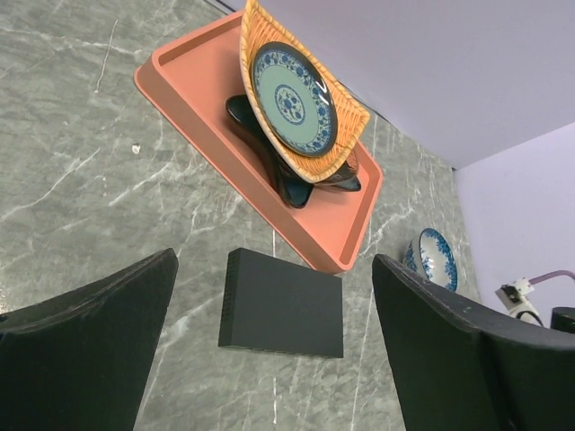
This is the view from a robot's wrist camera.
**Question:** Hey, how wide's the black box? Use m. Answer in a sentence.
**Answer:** I'd estimate 0.096 m.

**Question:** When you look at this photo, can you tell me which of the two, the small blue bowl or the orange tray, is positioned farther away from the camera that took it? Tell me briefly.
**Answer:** Probably the small blue bowl.

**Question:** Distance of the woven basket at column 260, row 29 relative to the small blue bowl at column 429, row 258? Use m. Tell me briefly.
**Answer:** Around 0.473 m, point to point.

